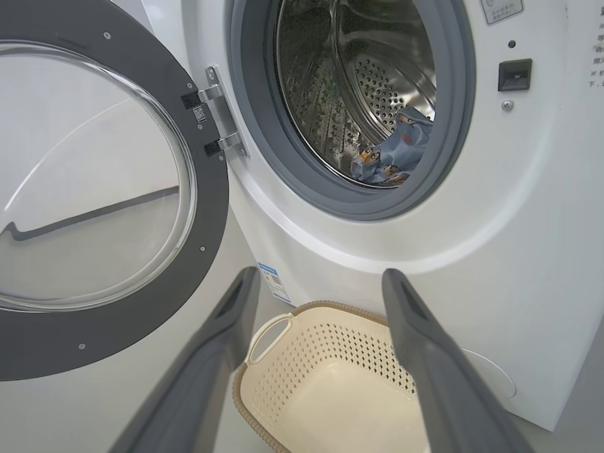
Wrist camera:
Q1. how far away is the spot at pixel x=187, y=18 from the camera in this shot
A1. 39.8 centimetres.

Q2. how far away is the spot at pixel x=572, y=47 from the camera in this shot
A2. 17.8 centimetres.

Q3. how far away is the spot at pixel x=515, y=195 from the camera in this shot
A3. 25.5 centimetres.

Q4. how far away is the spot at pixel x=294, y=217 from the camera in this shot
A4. 51.9 centimetres.

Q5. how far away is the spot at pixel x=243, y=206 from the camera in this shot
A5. 59.1 centimetres.

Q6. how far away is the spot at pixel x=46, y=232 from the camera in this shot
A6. 39.4 centimetres.

